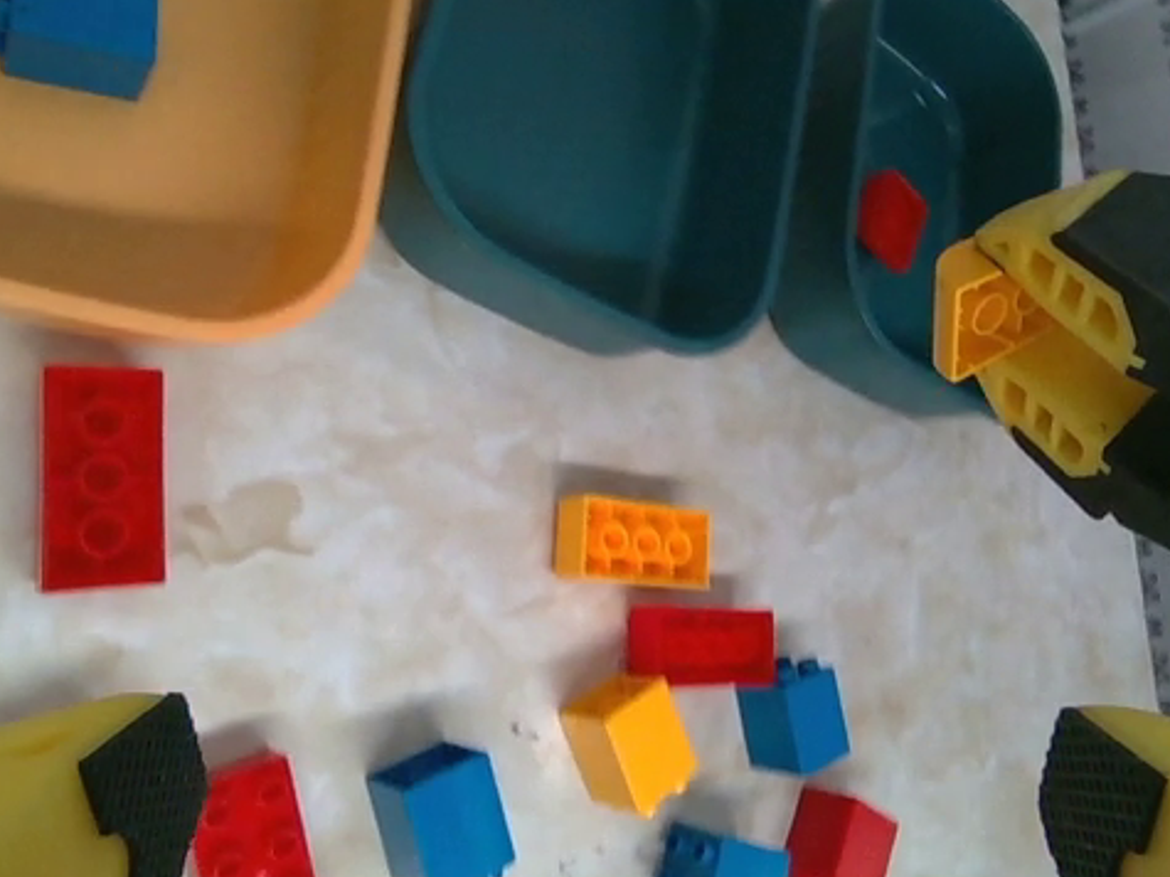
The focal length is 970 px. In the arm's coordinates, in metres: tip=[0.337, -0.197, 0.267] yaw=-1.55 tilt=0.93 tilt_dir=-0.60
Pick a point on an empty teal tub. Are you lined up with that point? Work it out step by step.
Empty teal tub: at (582, 92)
Where the gripper would land if it went straight down: (102, 675)
Error right in the picture ≈ 0.161 m
Error up in the picture ≈ 0.248 m
Picture right, in the arm's axes = (cos(yaw), sin(yaw)) = (cos(-1.55), sin(-1.55)) = (0.021, -1.000)
Picture up, in the arm's axes = (-sin(yaw), cos(yaw)) = (1.000, 0.021)
Move = error right × picture right + error up × picture up = 0.161 × (0.021, -1.000) + 0.248 × (1.000, 0.021) = (0.251, -0.156) m
Target = tip + move = (0.337, -0.197) + (0.251, -0.156) = (0.588, -0.353) m
Length of the move = √(0.251² + (-0.156)²) = 0.296 m
Lined up (within 0.02 m)? 0.296 ≥ 0.02, so no
